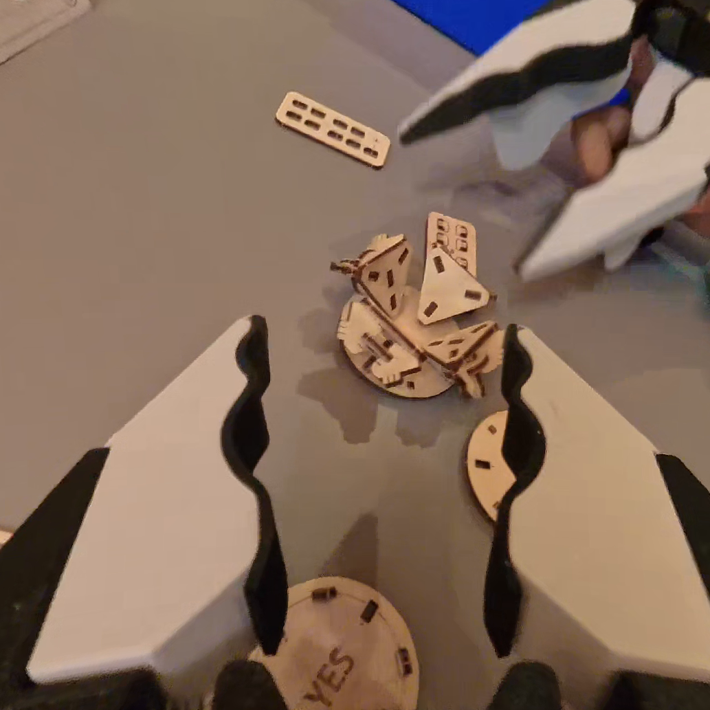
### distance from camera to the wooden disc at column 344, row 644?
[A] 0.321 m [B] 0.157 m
[B]

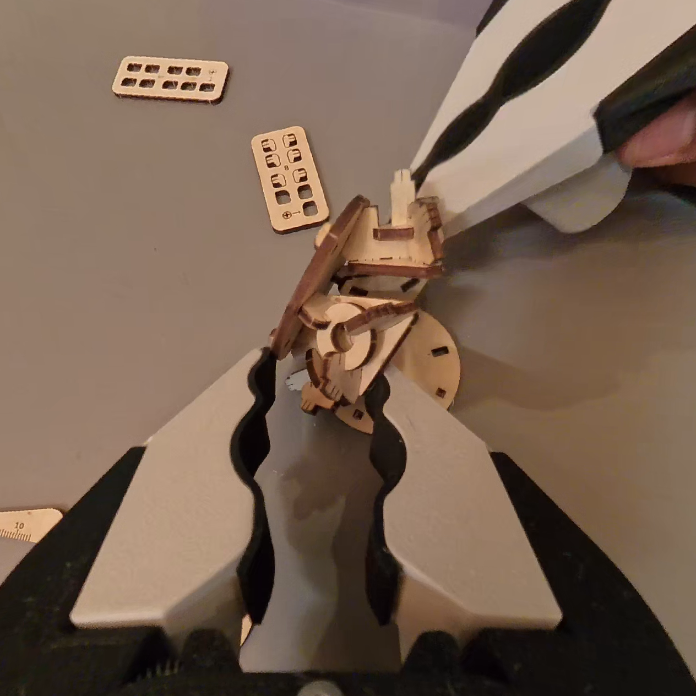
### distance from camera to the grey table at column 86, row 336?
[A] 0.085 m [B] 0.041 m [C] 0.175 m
[C]

